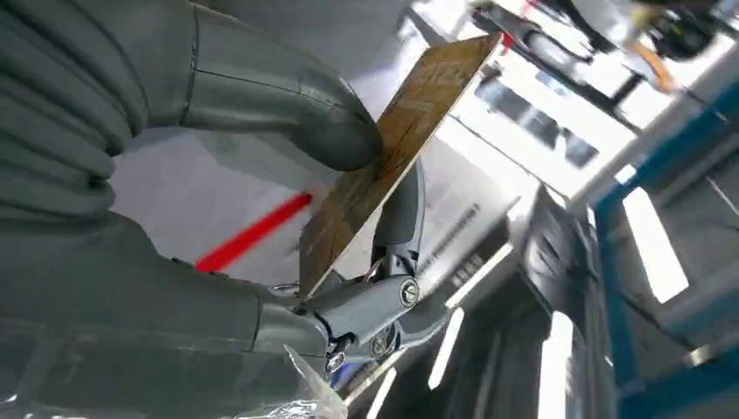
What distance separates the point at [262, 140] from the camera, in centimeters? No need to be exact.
111
